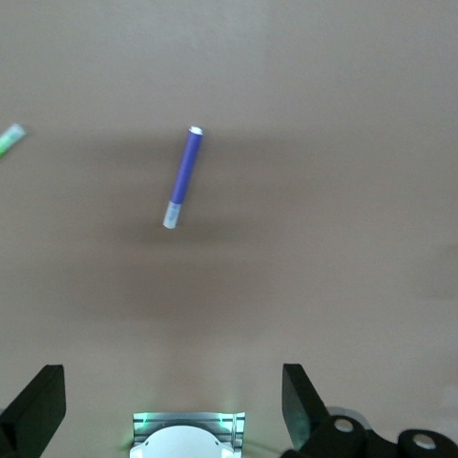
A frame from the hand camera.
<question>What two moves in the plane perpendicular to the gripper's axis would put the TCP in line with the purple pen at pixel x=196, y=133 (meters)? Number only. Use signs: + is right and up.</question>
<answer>0.008, 0.155</answer>
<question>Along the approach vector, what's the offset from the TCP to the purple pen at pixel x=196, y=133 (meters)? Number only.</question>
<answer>0.281</answer>
